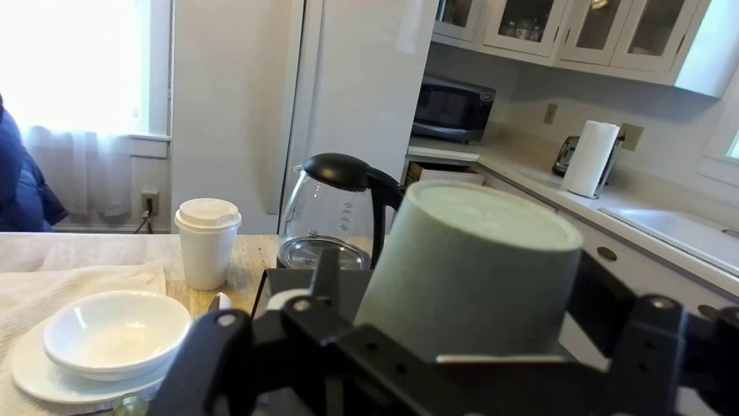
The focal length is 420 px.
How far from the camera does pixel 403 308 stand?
128 millimetres

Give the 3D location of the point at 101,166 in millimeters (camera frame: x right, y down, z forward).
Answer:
(-1336, -218, 2089)

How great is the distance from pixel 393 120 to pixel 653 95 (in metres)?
1.239

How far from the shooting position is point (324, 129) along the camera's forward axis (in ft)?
5.388

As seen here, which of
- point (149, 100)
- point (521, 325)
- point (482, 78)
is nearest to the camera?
point (521, 325)

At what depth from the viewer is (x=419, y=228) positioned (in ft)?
0.408

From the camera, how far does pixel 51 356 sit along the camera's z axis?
15.80 inches

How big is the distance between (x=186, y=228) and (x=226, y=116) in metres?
1.031

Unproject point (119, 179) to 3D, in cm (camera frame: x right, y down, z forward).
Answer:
(-128.2, -15.9, 214.7)

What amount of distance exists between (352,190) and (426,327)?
0.487 meters

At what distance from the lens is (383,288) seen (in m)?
0.136

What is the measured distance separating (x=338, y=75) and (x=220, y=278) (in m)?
1.122

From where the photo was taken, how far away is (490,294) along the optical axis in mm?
117

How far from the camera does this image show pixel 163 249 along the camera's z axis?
712 millimetres

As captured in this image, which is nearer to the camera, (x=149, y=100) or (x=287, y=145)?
(x=287, y=145)

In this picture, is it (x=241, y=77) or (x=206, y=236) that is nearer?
(x=206, y=236)

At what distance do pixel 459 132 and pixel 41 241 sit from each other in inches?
79.18

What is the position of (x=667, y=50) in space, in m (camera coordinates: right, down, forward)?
(1.181, -0.642, 1.697)

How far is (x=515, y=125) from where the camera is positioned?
275.3 centimetres

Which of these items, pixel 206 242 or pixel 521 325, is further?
pixel 206 242

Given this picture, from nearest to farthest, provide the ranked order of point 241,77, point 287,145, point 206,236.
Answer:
point 206,236, point 241,77, point 287,145

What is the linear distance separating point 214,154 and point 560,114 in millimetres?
1909

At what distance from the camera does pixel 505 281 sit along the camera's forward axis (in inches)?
4.55
